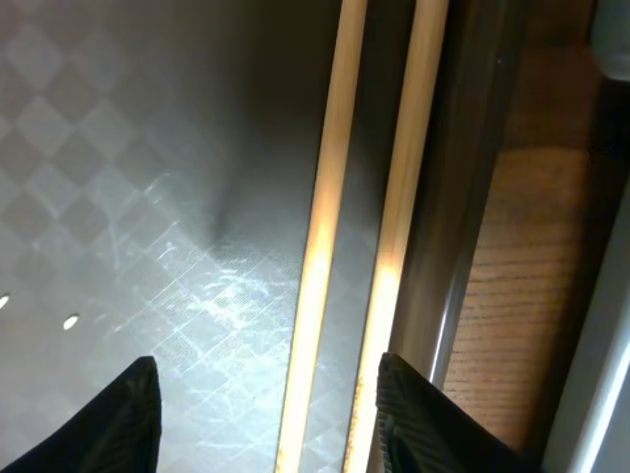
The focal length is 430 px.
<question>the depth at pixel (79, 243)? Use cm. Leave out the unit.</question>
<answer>12.0</answer>
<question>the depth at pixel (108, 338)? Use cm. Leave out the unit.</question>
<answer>13.2</answer>
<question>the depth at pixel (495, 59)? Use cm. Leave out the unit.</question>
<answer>10.9</answer>
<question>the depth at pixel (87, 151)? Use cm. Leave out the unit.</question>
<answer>11.1</answer>
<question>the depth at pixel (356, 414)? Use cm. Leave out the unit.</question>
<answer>14.6</answer>
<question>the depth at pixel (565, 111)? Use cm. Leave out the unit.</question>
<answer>11.2</answer>
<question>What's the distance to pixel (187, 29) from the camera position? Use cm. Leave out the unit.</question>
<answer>10.3</answer>
